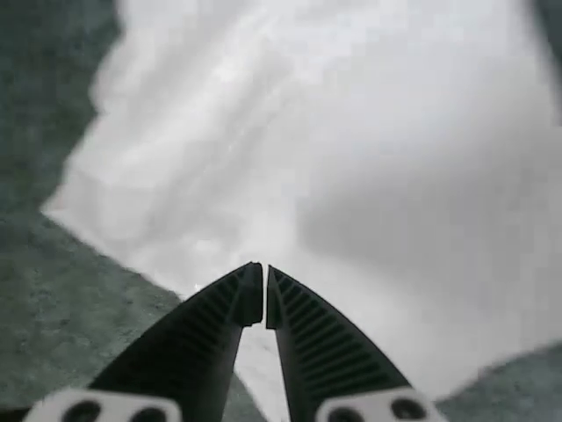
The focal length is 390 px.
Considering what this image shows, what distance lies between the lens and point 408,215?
0.152m

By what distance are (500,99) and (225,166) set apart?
0.096m

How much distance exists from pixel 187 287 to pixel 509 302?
0.464 feet

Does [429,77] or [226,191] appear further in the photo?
[226,191]

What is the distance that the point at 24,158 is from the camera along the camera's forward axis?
152 millimetres

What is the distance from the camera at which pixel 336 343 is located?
96 mm

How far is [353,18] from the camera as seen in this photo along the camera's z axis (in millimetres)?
120

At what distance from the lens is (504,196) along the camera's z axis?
5.75 inches

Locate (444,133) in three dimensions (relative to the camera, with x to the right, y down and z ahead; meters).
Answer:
(0.053, -0.027, 0.135)

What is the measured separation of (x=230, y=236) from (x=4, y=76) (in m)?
0.097

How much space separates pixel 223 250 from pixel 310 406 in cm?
9.5

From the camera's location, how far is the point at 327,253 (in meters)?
0.163

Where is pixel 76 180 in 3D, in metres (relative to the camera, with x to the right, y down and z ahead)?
(-0.083, -0.012, 0.155)

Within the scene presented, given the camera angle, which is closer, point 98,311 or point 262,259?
point 262,259

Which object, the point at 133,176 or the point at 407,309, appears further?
the point at 407,309

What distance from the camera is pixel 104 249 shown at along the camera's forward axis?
0.567 feet

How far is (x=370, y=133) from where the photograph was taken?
137 millimetres
